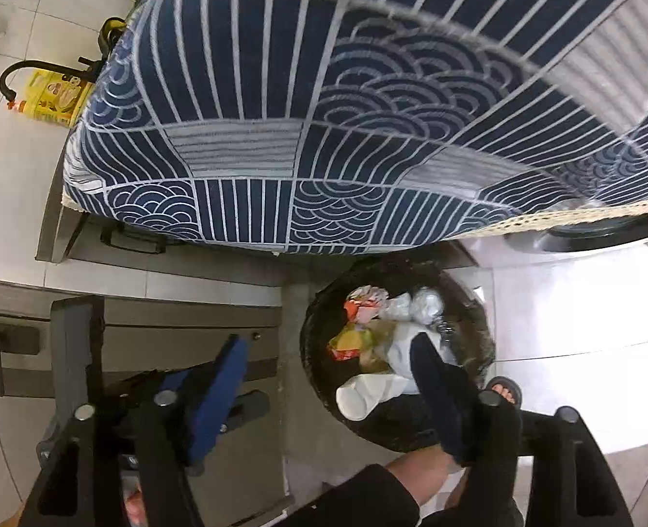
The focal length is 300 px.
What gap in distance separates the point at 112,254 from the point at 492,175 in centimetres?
81.1

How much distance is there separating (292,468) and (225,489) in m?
0.331

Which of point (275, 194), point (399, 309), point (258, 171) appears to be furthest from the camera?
point (399, 309)

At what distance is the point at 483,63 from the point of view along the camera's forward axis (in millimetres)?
77

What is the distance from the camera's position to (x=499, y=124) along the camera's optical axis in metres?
0.113

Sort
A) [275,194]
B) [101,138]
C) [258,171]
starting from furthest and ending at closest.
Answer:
[275,194] > [258,171] > [101,138]

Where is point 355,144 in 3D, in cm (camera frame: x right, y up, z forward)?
(1.7, 6.6, 15.4)

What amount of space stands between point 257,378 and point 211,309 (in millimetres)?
329

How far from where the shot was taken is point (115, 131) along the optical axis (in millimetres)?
117

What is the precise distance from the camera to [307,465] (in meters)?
1.016

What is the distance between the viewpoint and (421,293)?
386 mm

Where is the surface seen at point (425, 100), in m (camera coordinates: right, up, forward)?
(0.043, 0.069, 0.107)

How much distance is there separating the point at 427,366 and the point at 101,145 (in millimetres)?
200

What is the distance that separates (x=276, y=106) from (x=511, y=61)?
0.099m

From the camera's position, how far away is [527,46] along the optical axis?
0.062 metres

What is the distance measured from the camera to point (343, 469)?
0.919 metres

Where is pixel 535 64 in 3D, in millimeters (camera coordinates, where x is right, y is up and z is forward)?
(76, 72, 69)

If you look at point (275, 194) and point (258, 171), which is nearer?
point (258, 171)

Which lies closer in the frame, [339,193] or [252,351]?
[339,193]

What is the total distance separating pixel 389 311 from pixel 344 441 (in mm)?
772

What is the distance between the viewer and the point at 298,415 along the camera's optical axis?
3.460 ft

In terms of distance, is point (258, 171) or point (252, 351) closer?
point (258, 171)

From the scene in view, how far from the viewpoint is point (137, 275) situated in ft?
2.299
